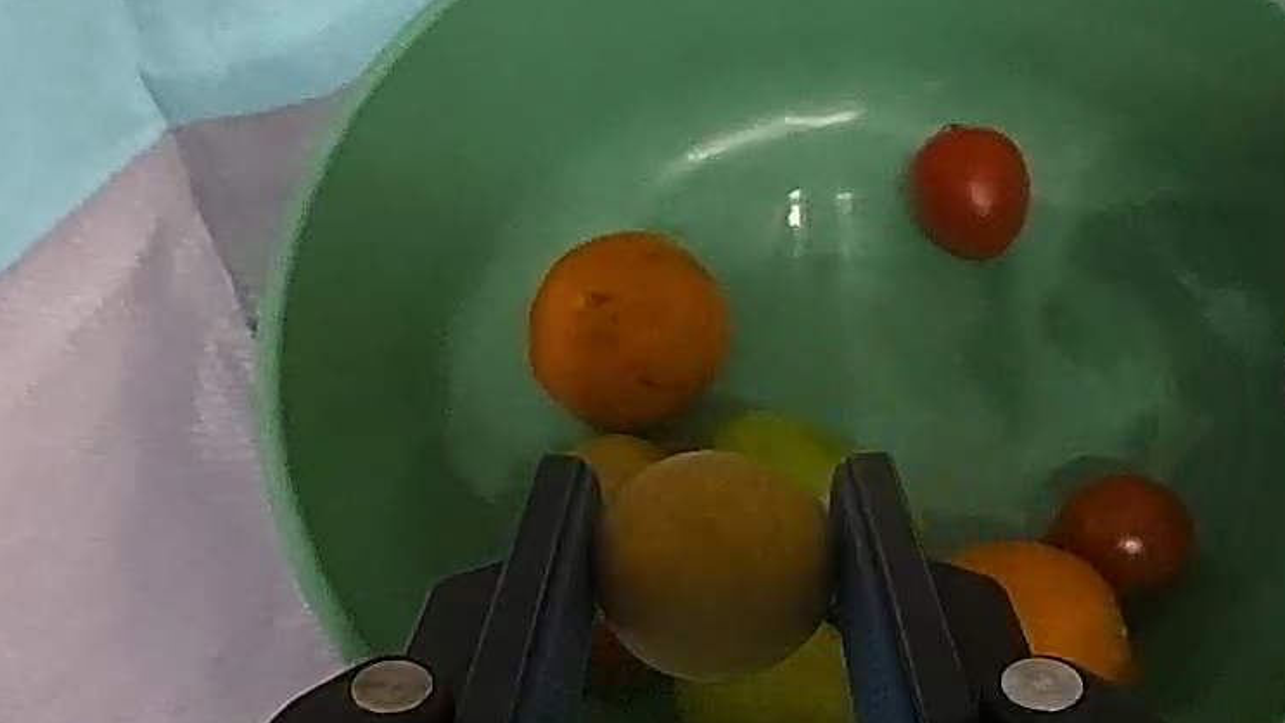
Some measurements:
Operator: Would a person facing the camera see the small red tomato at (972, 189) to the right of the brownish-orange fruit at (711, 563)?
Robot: no
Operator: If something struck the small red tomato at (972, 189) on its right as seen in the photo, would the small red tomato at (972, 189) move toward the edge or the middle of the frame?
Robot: the middle
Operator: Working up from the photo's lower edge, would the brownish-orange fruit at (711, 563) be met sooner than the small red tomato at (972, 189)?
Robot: yes
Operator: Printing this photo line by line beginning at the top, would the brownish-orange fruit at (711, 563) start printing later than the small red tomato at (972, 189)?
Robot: yes
